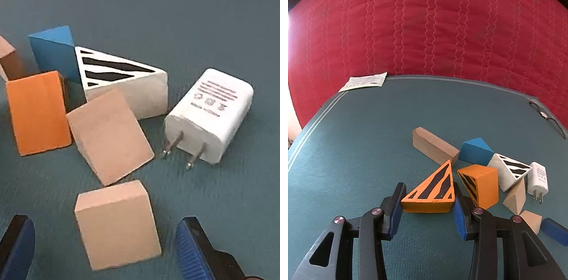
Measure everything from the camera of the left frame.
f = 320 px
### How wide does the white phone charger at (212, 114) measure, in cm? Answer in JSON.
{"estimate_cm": 3.1}

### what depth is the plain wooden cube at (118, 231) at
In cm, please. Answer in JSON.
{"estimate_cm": 12.4}

